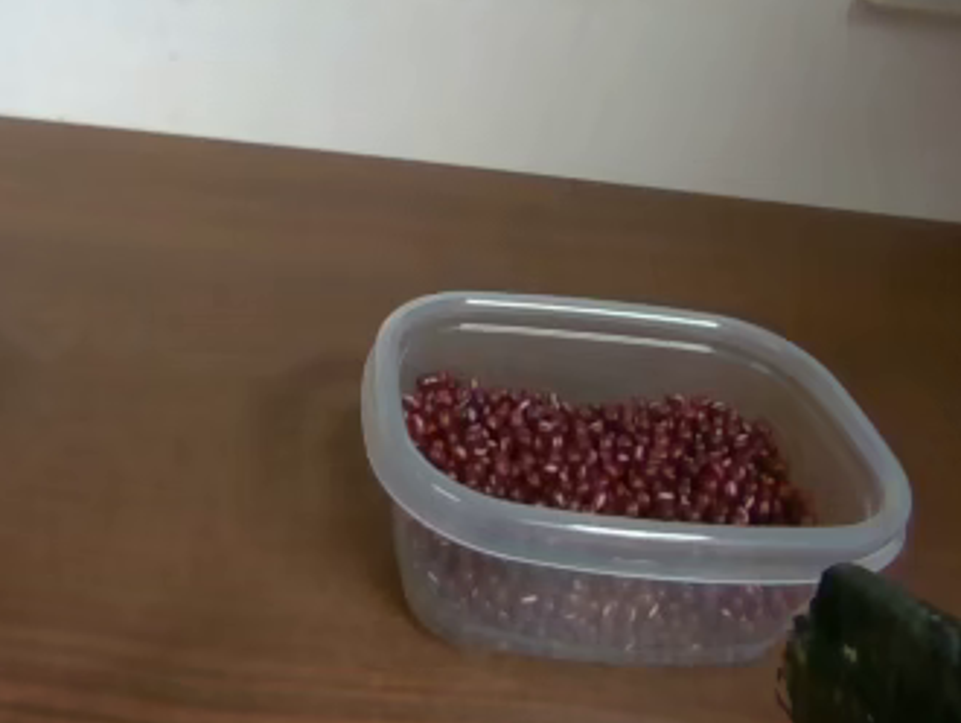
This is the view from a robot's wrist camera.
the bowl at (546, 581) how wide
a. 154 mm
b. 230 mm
a.
